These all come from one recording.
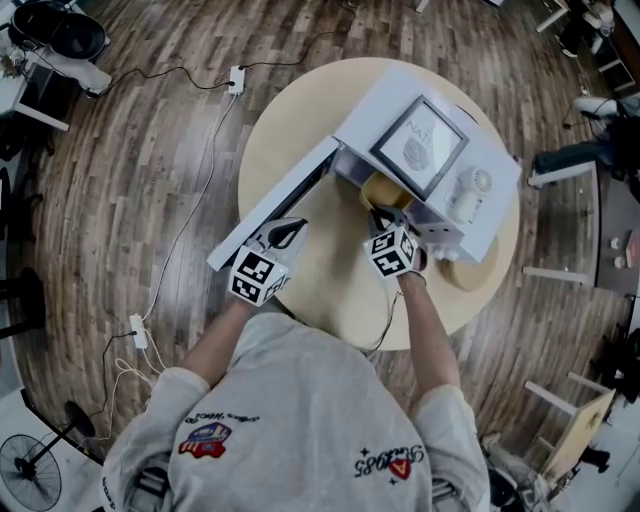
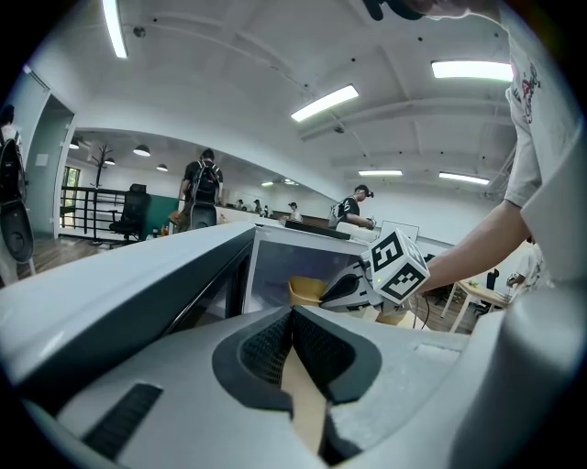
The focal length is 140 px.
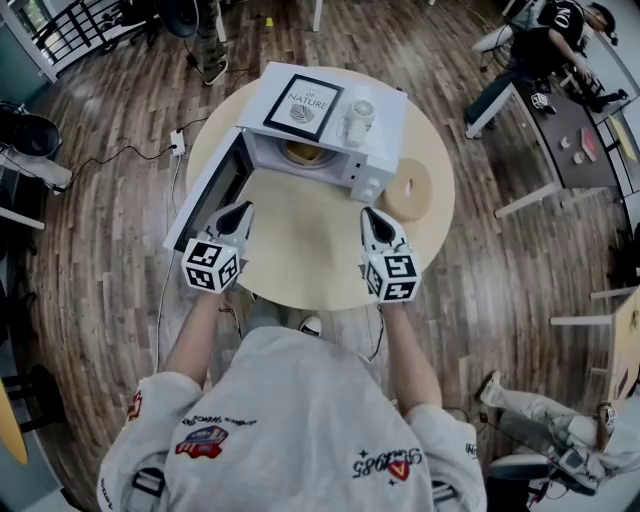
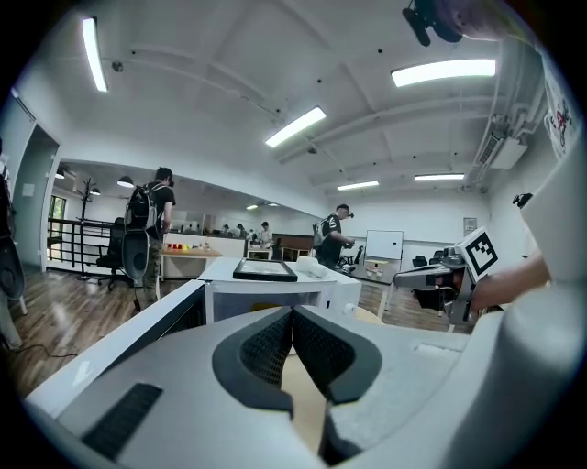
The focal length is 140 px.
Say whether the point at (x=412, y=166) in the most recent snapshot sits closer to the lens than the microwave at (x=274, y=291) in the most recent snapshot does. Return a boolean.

False

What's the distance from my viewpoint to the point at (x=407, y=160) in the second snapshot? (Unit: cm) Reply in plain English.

About 291 centimetres from the camera.

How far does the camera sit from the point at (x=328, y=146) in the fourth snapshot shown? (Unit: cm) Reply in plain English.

It's roughly 301 centimetres from the lens.

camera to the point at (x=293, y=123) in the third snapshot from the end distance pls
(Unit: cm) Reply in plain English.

The point at (x=293, y=123) in the third snapshot from the end sits about 300 centimetres away.

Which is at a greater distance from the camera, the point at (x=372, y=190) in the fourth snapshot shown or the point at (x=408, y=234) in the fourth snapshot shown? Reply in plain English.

My answer is the point at (x=372, y=190) in the fourth snapshot shown.

